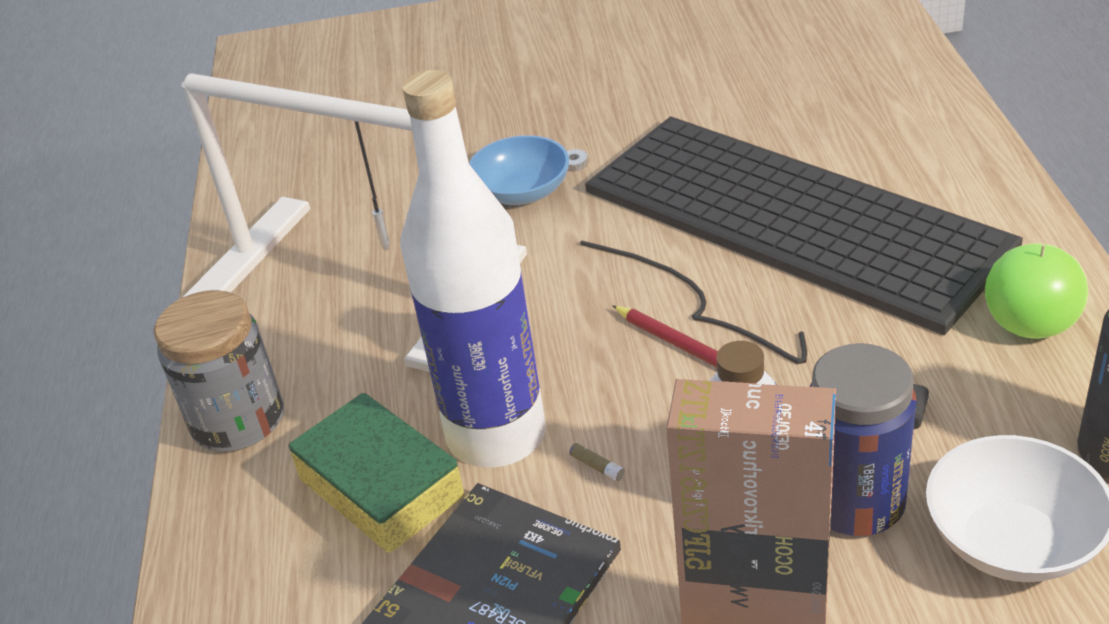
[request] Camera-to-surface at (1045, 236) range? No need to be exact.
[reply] Roughly 109 cm from the viewpoint.
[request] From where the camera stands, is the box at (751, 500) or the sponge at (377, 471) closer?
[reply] The box is nearer.
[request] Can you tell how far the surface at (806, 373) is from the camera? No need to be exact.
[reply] About 100 cm.
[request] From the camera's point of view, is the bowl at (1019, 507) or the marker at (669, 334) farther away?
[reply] Probably the marker.
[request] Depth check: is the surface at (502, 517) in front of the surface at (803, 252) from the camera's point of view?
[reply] yep
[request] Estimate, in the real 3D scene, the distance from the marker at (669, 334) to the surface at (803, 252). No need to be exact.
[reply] Looks like 14 cm.
